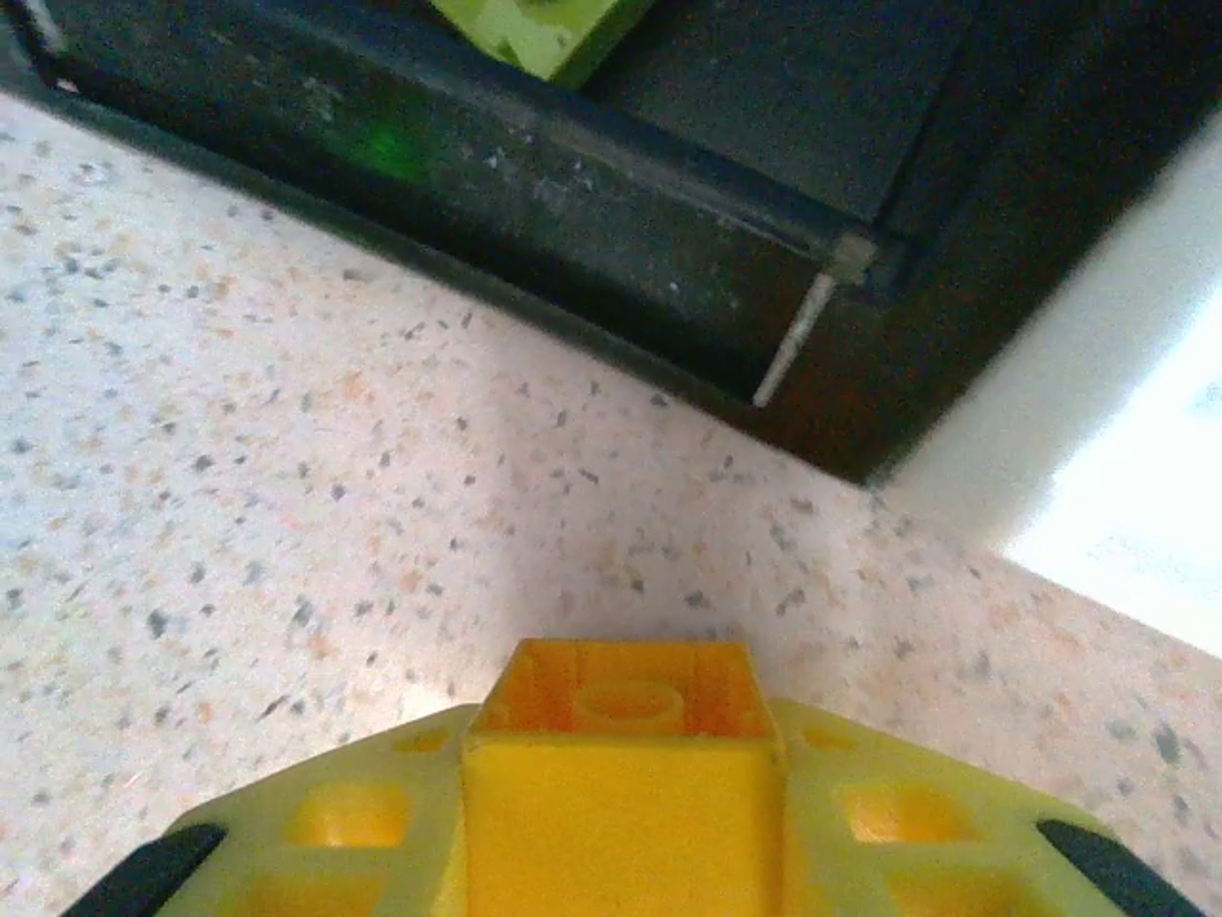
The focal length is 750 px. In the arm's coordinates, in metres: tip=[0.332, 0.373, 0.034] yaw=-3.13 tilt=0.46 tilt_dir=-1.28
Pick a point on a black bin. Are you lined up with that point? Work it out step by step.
Black bin: pixel (575, 172)
Where the gripper would land: (625, 743)
Offset right in the picture: about 0.000 m
Offset up in the picture: about 0.062 m
Picture right, in the arm's axes = (cos(yaw), sin(yaw)) = (cos(-3.13), sin(-3.13)) = (-1.000, -0.012)
Picture up, in the arm's axes = (-sin(yaw), cos(yaw)) = (0.012, -1.000)
Move = offset right * picture right + offset up * picture up = 0.000 * (-1.000, -0.012) + 0.062 * (0.012, -1.000) = (0.001, -0.062) m
Goal = tip + move = (0.332, 0.373) + (0.001, -0.062) = (0.333, 0.311) m
Distance to move = sqrt(0.001^2 + (-0.062)^2) = 0.062 m
Lined up (within 0.02 m)? 0.062 >= 0.02, so no
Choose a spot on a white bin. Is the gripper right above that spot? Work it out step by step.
White bin: pixel (1127, 461)
Where the gripper would land: (625, 743)
Offset right in the picture: about 0.045 m
Offset up in the picture: about 0.035 m
Picture right, in the arm's axes = (cos(yaw), sin(yaw)) = (cos(-3.13), sin(-3.13)) = (-1.000, -0.012)
Picture up, in the arm's axes = (-sin(yaw), cos(yaw)) = (0.012, -1.000)
Move = offset right * picture right + offset up * picture up = 0.045 * (-1.000, -0.012) + 0.035 * (0.012, -1.000) = (-0.045, -0.036) m
Goal = tip + move = (0.332, 0.373) + (-0.045, -0.036) = (0.287, 0.337) m
Distance to move = sqrt((-0.045)^2 + (-0.036)^2) = 0.058 m
Lined up (within 0.02 m)? 0.058 >= 0.02, so no
